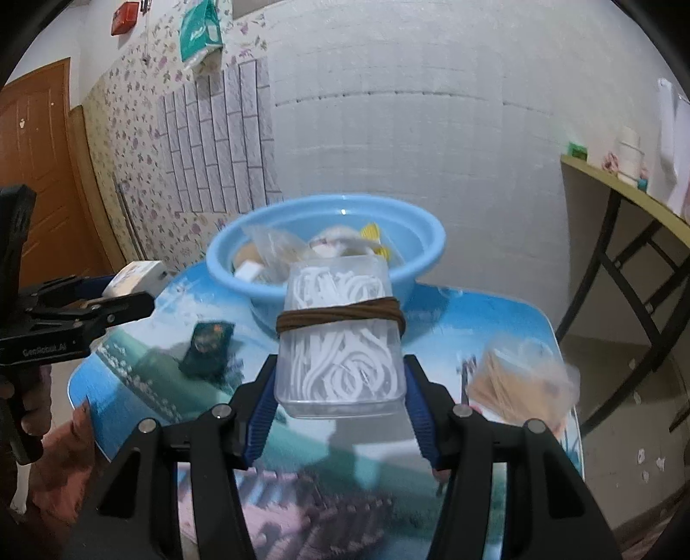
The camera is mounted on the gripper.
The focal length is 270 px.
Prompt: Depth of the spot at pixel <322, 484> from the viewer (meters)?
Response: Approx. 0.149 meters

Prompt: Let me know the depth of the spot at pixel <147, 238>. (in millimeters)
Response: Approx. 1292 millimeters

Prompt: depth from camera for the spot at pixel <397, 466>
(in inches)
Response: Approx. 6.2 inches

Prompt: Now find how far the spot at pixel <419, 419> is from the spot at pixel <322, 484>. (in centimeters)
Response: Approx. 12.0 centimeters

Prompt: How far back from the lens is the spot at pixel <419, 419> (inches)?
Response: Approx. 3.2 inches

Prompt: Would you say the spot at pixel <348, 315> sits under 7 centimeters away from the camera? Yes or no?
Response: No

